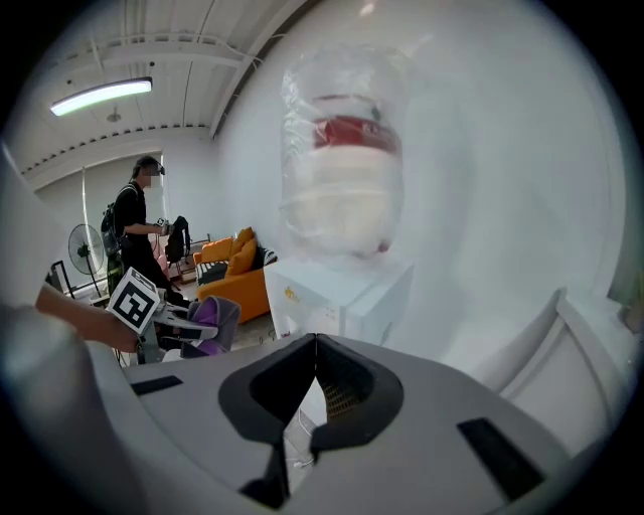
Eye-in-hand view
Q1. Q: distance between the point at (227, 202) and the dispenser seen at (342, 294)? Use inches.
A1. 100.3

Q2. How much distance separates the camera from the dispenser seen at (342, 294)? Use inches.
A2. 8.9

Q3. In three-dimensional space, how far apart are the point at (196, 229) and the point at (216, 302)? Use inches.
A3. 116.6

